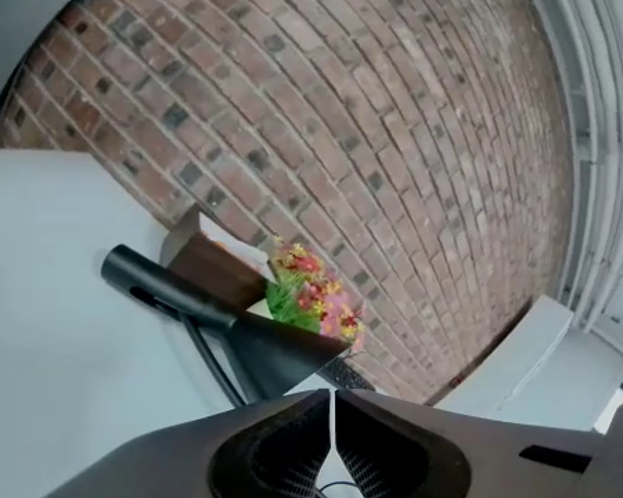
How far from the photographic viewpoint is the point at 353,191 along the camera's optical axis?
1.544 ft

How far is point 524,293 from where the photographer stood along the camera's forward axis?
0.91m

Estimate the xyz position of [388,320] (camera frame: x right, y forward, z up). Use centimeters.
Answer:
(25.4, 63.1, -23.1)

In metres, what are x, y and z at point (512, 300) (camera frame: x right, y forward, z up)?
(1.173, 0.883, -0.255)

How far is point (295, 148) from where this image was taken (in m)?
0.41

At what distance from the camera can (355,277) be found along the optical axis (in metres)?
0.54

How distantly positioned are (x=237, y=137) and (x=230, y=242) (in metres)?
0.20

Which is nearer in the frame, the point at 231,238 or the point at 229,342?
the point at 229,342

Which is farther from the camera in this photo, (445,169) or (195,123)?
(445,169)

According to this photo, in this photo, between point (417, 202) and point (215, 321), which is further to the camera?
point (417, 202)

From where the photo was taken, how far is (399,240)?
1.782ft

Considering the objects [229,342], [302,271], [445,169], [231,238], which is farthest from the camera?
[445,169]

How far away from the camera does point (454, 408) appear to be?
82.8 cm

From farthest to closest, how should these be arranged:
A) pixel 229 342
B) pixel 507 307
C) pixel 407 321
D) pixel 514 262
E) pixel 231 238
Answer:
pixel 507 307, pixel 514 262, pixel 407 321, pixel 231 238, pixel 229 342

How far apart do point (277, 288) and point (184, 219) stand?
0.620 ft

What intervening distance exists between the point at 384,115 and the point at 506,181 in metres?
0.56

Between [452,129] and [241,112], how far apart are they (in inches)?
20.58

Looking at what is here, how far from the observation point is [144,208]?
36.4 cm

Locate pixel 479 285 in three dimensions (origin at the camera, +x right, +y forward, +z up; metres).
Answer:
(0.715, 0.723, -0.132)

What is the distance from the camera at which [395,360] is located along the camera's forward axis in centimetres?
72.2

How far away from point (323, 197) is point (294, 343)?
13.29 inches

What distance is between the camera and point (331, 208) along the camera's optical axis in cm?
47.0

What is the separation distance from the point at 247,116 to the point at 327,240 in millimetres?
305
